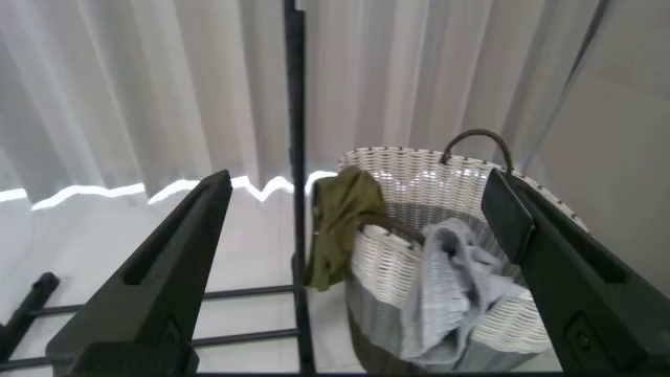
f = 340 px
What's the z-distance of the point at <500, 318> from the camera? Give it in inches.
19.1
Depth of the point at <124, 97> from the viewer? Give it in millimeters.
1184
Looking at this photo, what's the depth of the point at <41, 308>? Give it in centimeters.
90.3
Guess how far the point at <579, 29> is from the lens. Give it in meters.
1.282
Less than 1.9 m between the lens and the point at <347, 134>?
Yes.
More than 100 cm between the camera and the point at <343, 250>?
No.
